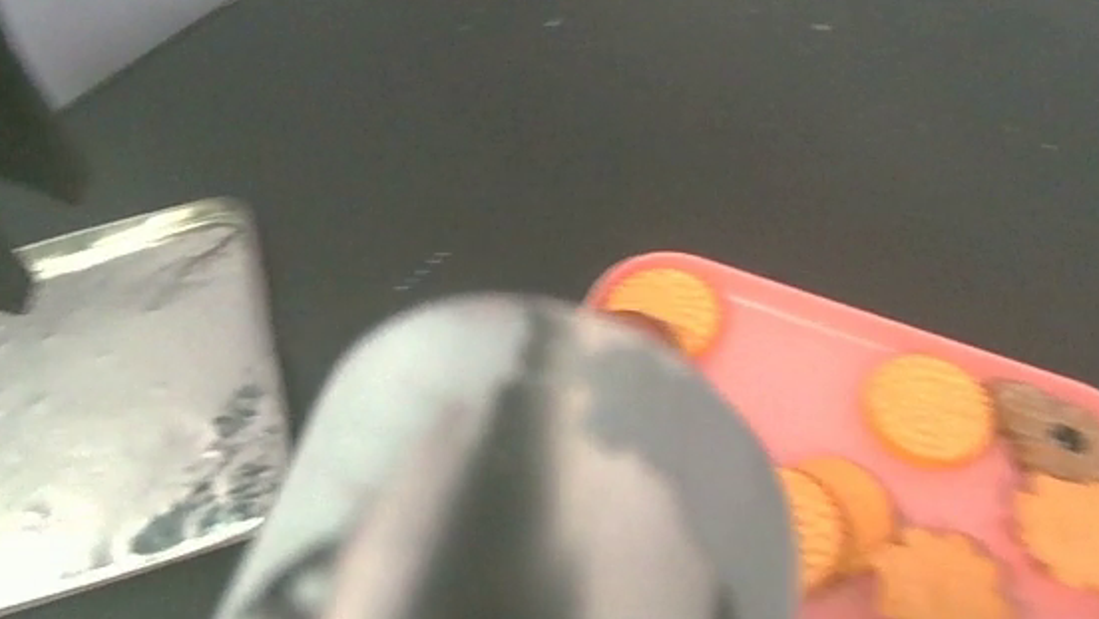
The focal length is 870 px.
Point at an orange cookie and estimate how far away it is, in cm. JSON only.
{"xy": [924, 397], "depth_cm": 32.6}
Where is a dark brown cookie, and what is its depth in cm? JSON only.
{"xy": [1066, 446], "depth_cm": 31.6}
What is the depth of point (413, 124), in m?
0.470
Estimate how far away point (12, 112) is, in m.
0.226
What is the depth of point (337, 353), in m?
0.382
